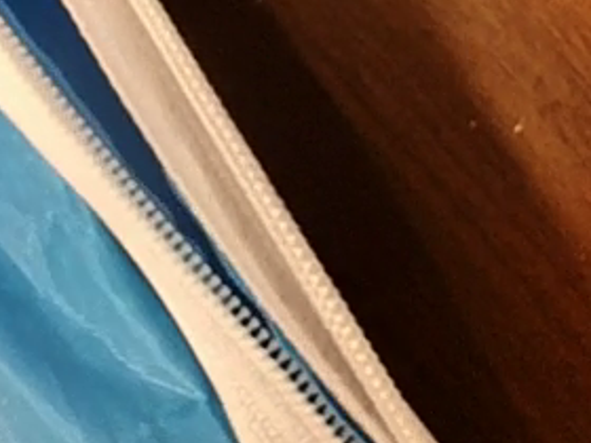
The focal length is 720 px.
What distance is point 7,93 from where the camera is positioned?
7.5 centimetres

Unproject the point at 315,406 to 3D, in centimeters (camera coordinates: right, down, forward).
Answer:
(0.2, 2.0, 7.6)

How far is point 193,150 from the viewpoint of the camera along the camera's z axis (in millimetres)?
79

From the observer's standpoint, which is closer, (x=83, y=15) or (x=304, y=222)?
(x=83, y=15)

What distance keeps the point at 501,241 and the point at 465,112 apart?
2.0 cm

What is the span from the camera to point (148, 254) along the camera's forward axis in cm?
7.7

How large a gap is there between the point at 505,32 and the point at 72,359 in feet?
0.246

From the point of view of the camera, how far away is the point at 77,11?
7.7cm

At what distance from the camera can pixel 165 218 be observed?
0.251ft

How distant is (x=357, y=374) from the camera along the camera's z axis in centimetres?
7.9

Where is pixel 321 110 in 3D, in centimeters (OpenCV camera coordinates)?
(0.4, -1.7, 11.1)

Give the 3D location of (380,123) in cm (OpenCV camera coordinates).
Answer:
(1.3, -1.5, 10.7)

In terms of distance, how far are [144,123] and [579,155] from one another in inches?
2.33

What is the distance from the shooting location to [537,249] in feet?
0.329

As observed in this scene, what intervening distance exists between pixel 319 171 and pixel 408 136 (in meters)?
0.016

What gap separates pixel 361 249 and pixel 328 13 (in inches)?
1.47

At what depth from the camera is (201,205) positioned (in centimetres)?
7.8

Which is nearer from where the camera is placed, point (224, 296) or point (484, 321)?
point (224, 296)

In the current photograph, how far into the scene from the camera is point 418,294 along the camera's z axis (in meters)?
0.110

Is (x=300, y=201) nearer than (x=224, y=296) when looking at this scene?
No

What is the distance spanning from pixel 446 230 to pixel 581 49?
0.033 m
